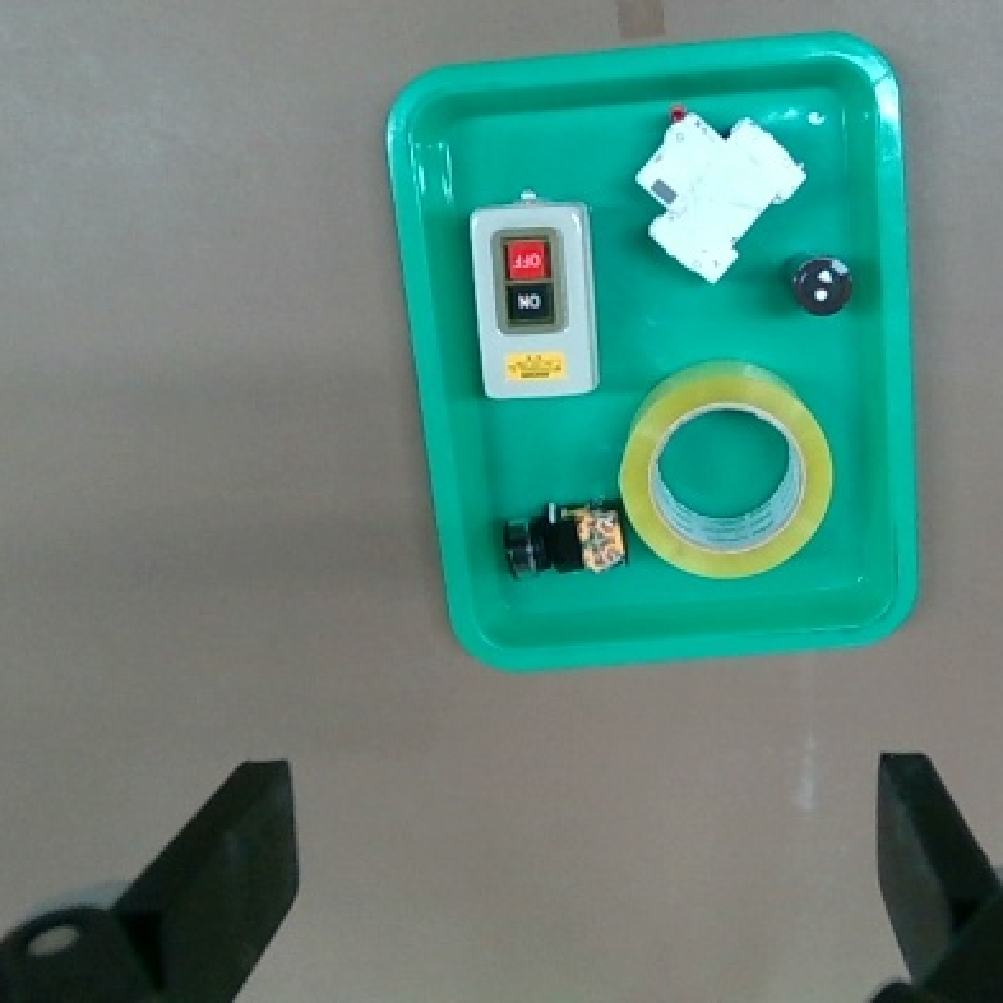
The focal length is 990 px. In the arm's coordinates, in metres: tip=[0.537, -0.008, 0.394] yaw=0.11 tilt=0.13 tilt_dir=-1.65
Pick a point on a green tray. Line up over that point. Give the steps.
Green tray: at (570, 468)
Going straight down, the gripper lands at: (652, 359)
Error right in the picture: about -0.049 m
Error up in the picture: about -0.062 m
Picture right, in the arm's axes = (cos(yaw), sin(yaw)) = (cos(0.11), sin(0.11)) = (0.994, 0.110)
Picture up, in the arm's axes = (-sin(yaw), cos(yaw)) = (-0.110, 0.994)
Move = error right * picture right + error up * picture up = -0.049 * (0.994, 0.110) + (-0.062) * (-0.110, 0.994) = (-0.042, -0.067) m
Target = tip + move = (0.537, -0.008) + (-0.042, -0.067) = (0.495, -0.075) m
Distance to move = sqrt((-0.042)^2 + (-0.067)^2) = 0.079 m
Lined up before moving (within 0.02 m)? 0.079 >= 0.02, so no
